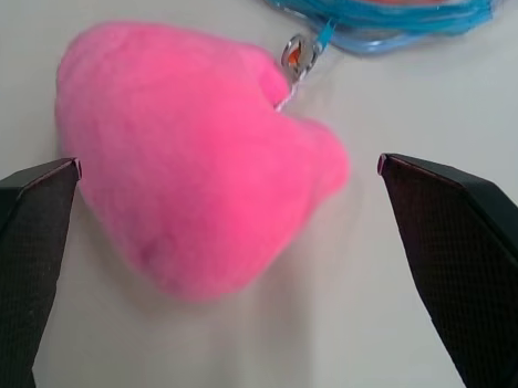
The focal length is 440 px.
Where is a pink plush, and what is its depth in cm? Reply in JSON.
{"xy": [197, 160], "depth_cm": 10.9}
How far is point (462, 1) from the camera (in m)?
0.182
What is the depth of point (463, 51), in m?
0.205
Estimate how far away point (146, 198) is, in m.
0.111
